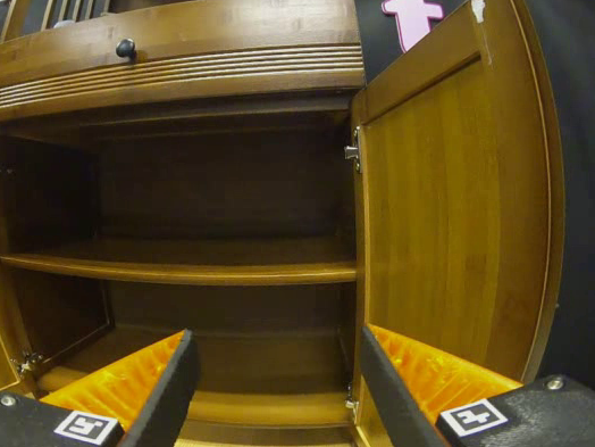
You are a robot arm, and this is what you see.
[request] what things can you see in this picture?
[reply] a brown wooden cabinet with a shelf, a drawer with a dark knob, a pink shape on a dark wall, and two orange and black gripper fingers.
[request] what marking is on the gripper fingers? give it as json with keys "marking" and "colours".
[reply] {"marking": "square tag", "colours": ["black", "white"]}
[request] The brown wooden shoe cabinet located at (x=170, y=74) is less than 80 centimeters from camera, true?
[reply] Yep.
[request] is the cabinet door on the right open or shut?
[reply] wide open
